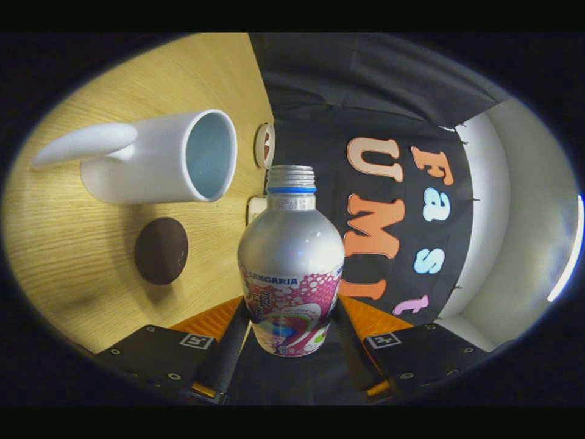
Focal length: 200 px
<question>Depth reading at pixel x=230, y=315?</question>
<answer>Approx. 0.109 m.</answer>
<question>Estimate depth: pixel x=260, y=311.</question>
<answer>Approx. 0.113 m.</answer>
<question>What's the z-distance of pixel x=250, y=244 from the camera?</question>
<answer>Approx. 0.107 m.</answer>
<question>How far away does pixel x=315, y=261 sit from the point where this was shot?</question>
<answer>Approx. 0.102 m.</answer>
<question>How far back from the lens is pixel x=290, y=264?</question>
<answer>Approx. 0.098 m.</answer>
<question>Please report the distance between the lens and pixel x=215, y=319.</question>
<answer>Approx. 0.101 m.</answer>
